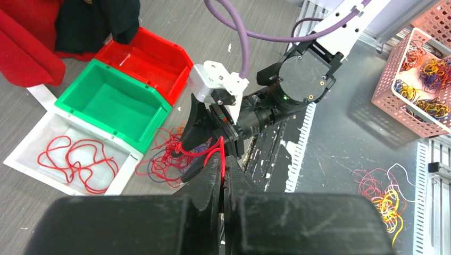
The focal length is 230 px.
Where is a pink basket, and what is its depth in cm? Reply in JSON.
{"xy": [387, 99], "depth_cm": 64.5}
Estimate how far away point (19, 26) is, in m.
0.326
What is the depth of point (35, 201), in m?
0.432
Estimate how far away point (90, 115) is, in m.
0.501
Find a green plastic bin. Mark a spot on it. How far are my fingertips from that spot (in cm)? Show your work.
Where the fingertips would meet: at (221, 156), depth ≈ 14.9 cm
Green plastic bin: at (105, 98), depth ≈ 52.2 cm
Ahead = object depth - fingertip depth = 52.2 - 14.9 = 37.3 cm
Right of the fingertips ≈ -27.1 cm
Down from the fingertips ≈ -8.9 cm
Straight-line distance = √(ahead² + right² + down²) = √(37.3² + (-27.1)² + (-8.9)²) = 47.0 cm
